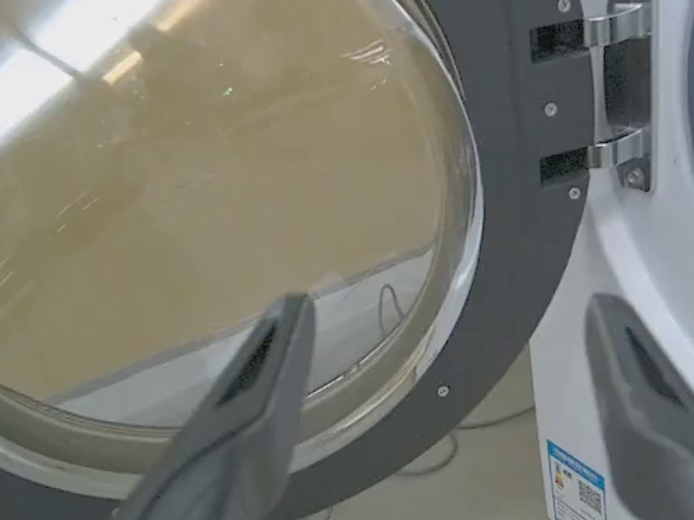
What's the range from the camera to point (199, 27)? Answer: 324 millimeters
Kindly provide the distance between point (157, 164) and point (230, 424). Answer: 276 millimeters
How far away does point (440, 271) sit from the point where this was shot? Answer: 397 millimeters
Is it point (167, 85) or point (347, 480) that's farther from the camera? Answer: Point (347, 480)
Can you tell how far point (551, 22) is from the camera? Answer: 360 millimeters
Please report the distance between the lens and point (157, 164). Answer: 343 millimeters
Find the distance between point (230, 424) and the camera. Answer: 86 millimeters
